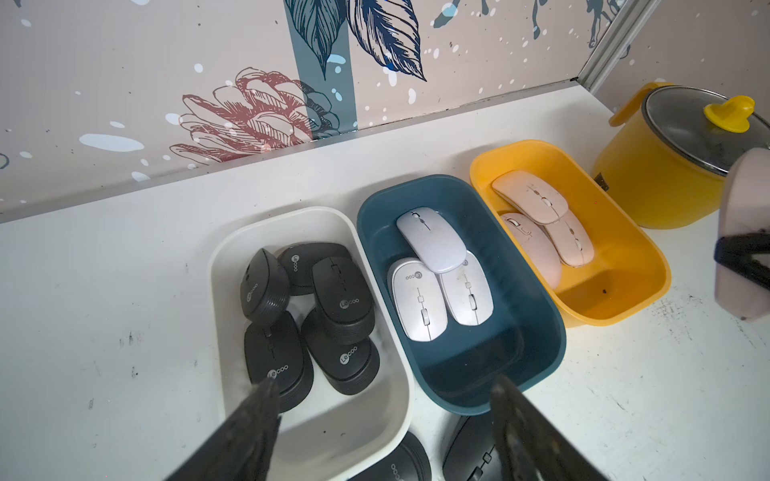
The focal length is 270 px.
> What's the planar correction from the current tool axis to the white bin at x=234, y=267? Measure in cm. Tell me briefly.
Shift 17.4 cm left and 8.7 cm down.
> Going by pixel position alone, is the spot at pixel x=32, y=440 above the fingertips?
No.
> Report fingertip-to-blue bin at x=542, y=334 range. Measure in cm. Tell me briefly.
About 26.9 cm straight-line.
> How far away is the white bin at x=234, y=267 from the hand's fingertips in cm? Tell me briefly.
It's 28.3 cm.
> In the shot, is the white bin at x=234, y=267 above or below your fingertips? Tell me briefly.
In the shot, the white bin at x=234, y=267 is above the fingertips.
